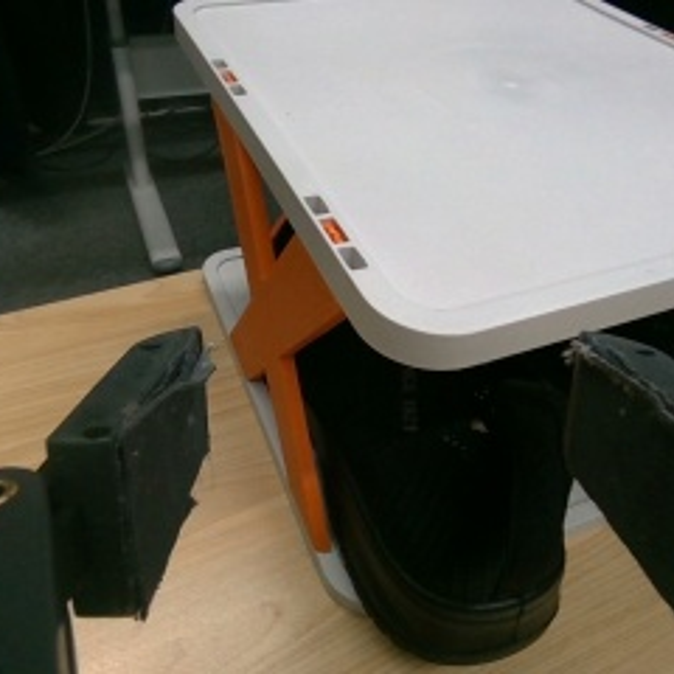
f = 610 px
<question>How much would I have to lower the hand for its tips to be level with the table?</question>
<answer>Approx. 7.4 in.</answer>
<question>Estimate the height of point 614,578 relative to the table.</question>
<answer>Approx. 0.0 in.</answer>
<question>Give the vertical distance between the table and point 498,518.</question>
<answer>Approx. 3.2 in.</answer>
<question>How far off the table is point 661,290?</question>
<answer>Approx. 6.7 in.</answer>
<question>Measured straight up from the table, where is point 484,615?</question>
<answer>Approx. 2.1 in.</answer>
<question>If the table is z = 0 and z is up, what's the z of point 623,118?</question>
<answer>Approx. 6.7 in.</answer>
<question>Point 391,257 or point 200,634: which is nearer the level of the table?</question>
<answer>Point 200,634.</answer>
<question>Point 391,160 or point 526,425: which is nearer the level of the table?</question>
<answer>Point 526,425.</answer>
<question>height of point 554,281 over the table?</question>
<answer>Approx. 6.7 in.</answer>
